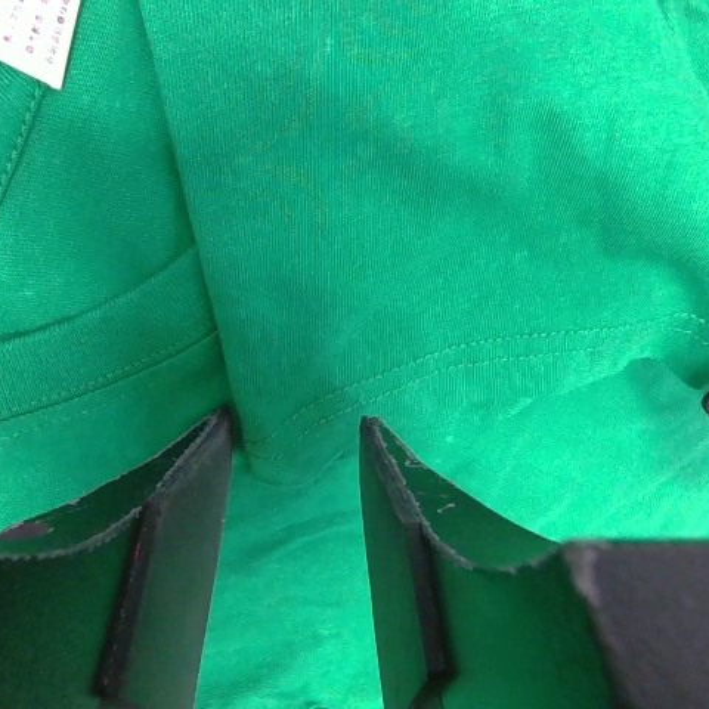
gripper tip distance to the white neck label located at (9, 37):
10.0 centimetres
